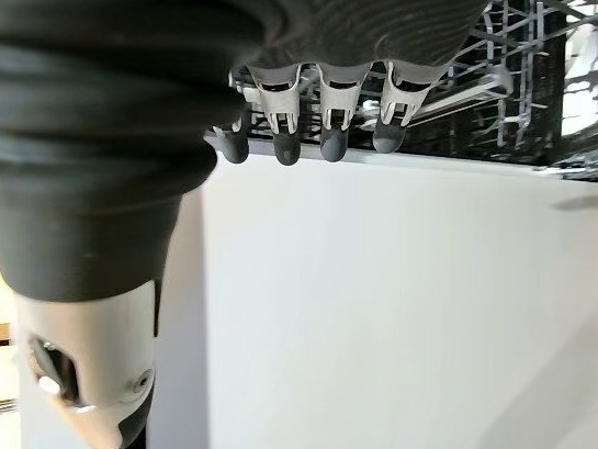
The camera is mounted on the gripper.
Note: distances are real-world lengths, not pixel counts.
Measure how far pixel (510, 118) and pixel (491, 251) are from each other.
I'd say 266 mm.

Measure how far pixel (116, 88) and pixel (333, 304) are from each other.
I'd say 239 mm.

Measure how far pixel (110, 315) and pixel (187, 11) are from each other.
I'd say 49 mm.

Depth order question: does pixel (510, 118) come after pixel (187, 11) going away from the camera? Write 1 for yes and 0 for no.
1

